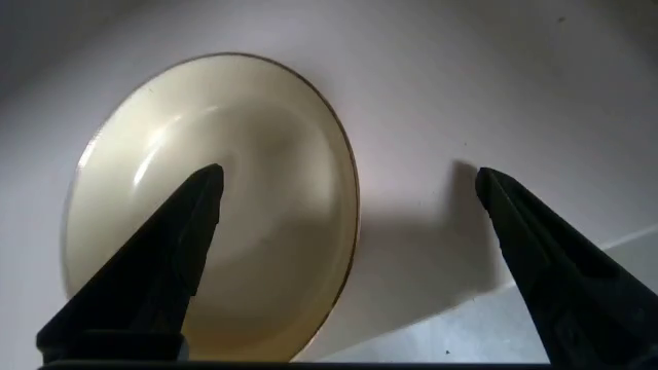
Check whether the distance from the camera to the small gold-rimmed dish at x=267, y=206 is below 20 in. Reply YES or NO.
YES
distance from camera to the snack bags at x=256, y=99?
Not in the image
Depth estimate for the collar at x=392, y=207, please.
Collar not visible
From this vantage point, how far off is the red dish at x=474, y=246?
Red dish not found
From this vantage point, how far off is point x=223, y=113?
6.9 in
